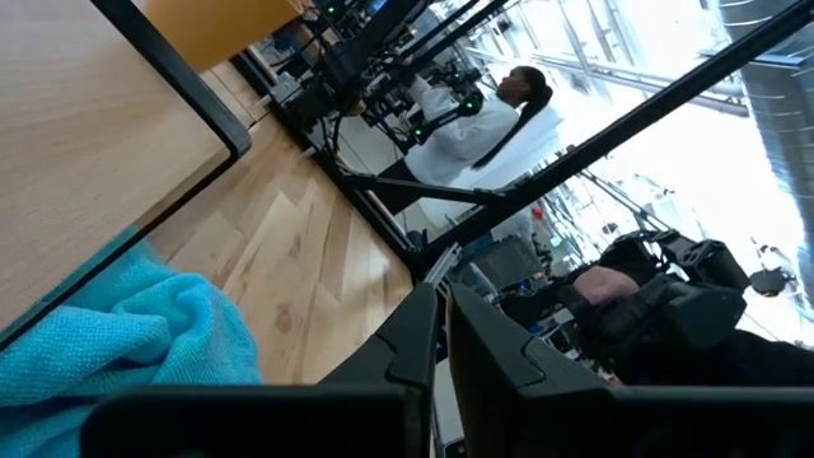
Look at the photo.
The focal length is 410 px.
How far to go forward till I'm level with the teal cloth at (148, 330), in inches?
2.8 inches ahead.

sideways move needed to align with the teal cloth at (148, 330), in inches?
About 5.3 inches left, I think.

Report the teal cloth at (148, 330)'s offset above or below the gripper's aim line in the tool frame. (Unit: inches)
Looks like 2.2 inches down.

